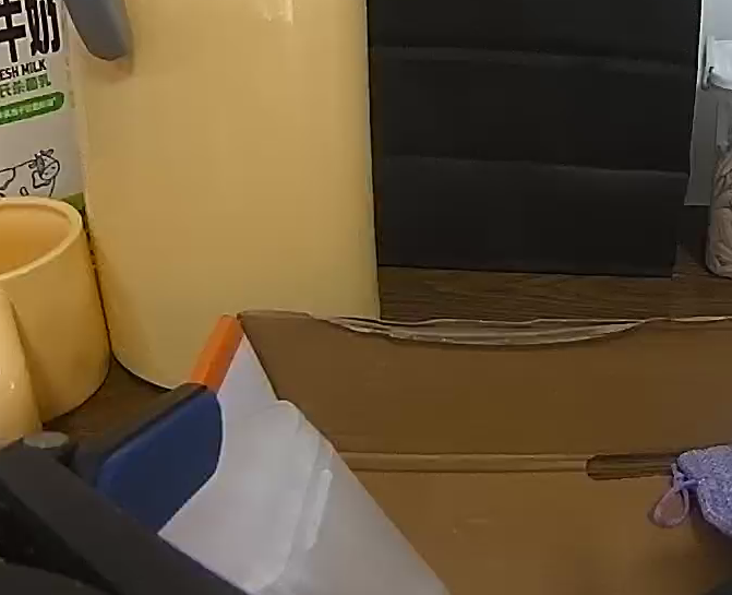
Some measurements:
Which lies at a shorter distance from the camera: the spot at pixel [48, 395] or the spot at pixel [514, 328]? the spot at pixel [514, 328]
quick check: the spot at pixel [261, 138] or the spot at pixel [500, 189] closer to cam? the spot at pixel [261, 138]
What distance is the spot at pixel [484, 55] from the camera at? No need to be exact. 424 millimeters
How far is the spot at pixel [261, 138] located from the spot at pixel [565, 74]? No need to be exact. 185 millimeters
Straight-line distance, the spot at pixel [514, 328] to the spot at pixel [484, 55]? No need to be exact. 196 millimeters
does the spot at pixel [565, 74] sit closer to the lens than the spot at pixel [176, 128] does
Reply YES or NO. NO
